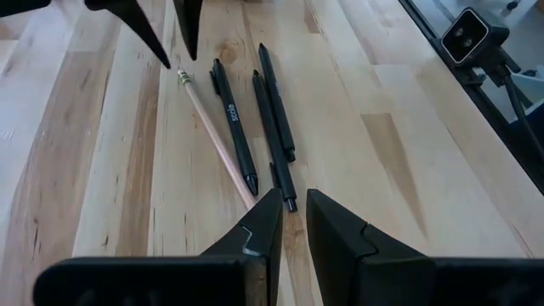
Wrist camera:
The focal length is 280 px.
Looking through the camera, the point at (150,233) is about 0.176 m away.
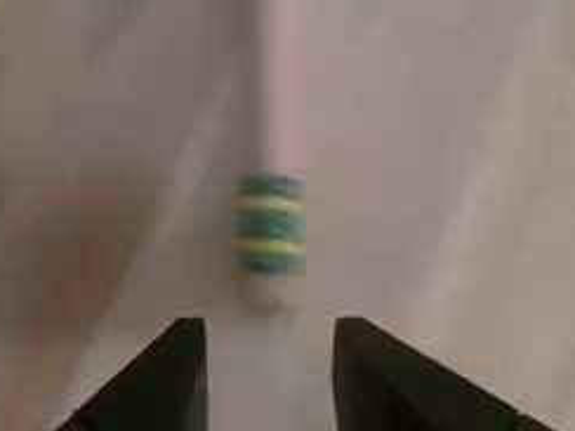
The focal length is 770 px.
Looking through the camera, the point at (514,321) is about 0.137 m away.
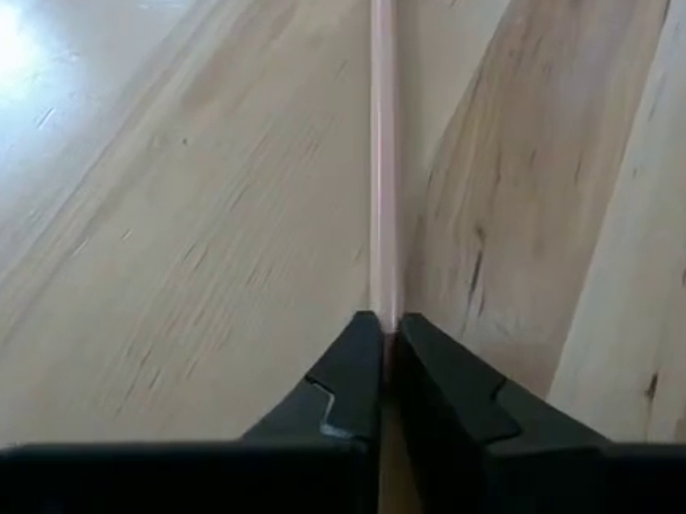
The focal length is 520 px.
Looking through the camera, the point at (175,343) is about 0.103 m away.
